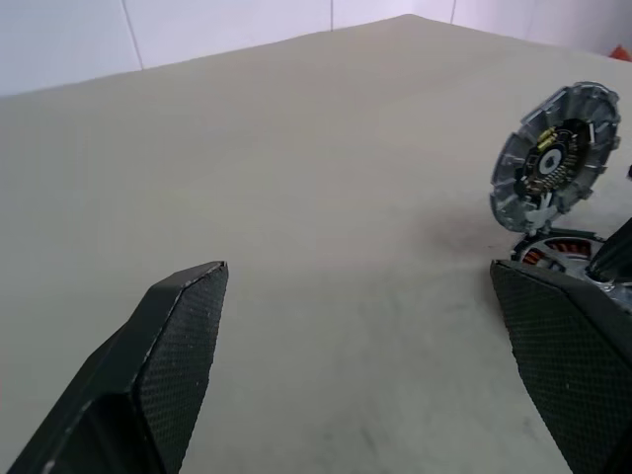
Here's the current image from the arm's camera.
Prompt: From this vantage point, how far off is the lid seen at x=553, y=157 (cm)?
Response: 23.0

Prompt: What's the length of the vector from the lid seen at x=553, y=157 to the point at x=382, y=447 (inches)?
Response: 7.5

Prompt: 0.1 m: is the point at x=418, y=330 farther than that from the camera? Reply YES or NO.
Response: YES

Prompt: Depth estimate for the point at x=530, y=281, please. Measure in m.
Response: 0.085

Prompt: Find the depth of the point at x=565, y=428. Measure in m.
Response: 0.073

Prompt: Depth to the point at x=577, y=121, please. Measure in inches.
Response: 8.6

